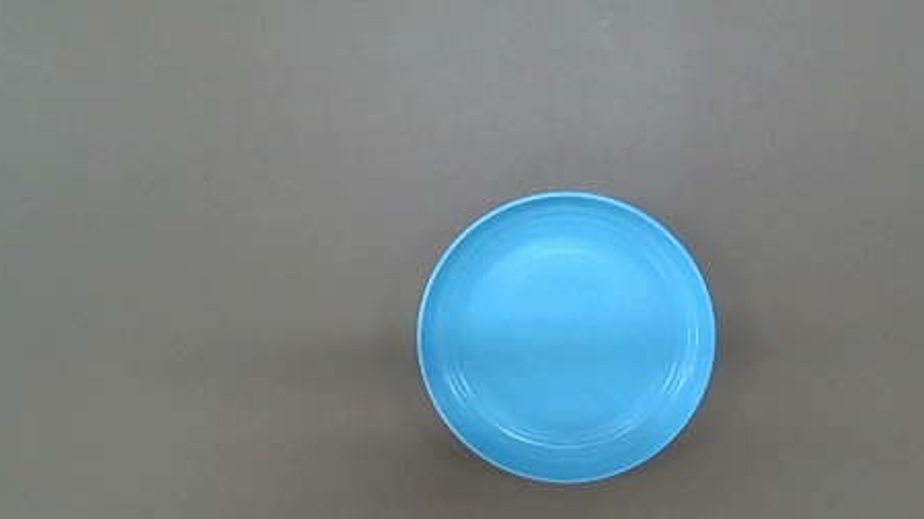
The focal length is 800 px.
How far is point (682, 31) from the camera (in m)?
0.523
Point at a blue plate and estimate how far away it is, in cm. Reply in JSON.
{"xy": [567, 321], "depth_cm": 54.4}
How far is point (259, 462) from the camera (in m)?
0.570
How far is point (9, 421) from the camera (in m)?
0.570
